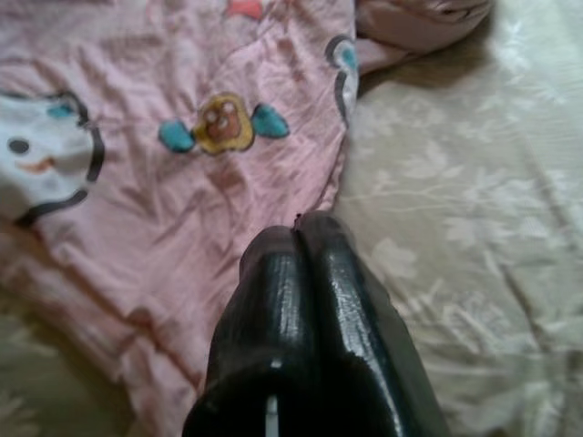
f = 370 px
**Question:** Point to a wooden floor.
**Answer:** wooden floor not visible

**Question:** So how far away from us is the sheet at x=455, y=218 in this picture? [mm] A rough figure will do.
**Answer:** 362 mm

